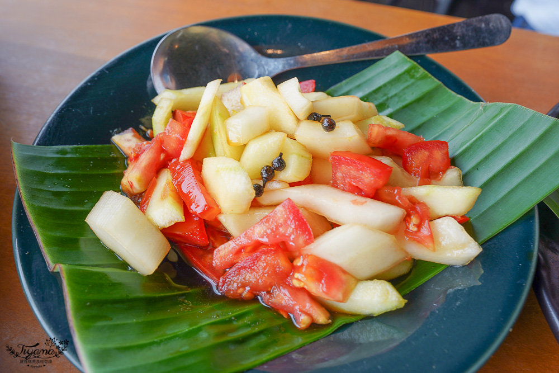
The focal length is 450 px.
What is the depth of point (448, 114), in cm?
21.8
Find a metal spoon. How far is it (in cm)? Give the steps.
Position in the image: (243, 61)
Edges: (154, 64), (508, 33)
Size in the image = sqrt((508 - 154)^2 + (64 - 33)^2) = 355 px
Actual size ≈ 19.9 cm
Distance from the camera = focal length * actual size / size in the image = 450 * 19.9 / 355 = 25.2 cm
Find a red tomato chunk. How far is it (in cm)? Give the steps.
Position in the image: (267, 234)
Edges: (213, 259), (305, 220)
Size in the image = sqrt((305 - 213)^2 + (259 - 220)^2) = 100 px
Actual size ≈ 3.6 cm
Distance from the camera = focal length * actual size / size in the image = 450 * 3.6 / 100 = 16.2 cm
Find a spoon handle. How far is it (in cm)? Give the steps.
Position in the image: (413, 42)
Edges: (271, 74), (511, 27)
Size in the image = sqrt((511 - 271)^2 + (74 - 27)^2) = 245 px
Actual size ≈ 13.5 cm
Distance from the camera = focal length * actual size / size in the image = 450 * 13.5 / 245 = 24.8 cm
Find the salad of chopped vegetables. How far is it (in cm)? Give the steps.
Position in the image: (287, 197)
Edges: (125, 177), (466, 219)
Size in the image = sqrt((466 - 125)^2 + (219 - 177)^2) = 344 px
Actual size ≈ 13.4 cm
Distance from the camera = focal length * actual size / size in the image = 450 * 13.4 / 344 = 17.5 cm
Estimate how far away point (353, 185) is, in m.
0.17
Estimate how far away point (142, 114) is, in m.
0.23
